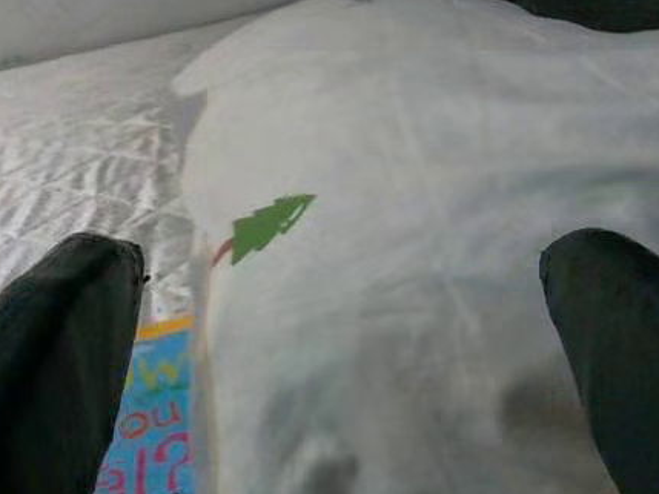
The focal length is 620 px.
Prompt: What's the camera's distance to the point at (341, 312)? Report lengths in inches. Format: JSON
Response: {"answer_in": 10}

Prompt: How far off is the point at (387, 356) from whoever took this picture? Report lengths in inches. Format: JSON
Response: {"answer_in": 9}

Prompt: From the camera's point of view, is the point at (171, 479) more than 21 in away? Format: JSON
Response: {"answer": false}

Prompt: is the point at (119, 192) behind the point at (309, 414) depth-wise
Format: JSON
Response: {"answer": true}

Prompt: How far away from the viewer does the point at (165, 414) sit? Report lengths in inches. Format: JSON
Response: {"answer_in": 15}

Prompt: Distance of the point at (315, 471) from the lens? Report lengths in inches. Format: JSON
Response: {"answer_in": 10}

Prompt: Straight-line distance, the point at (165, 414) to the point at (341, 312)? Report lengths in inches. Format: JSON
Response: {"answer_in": 7}

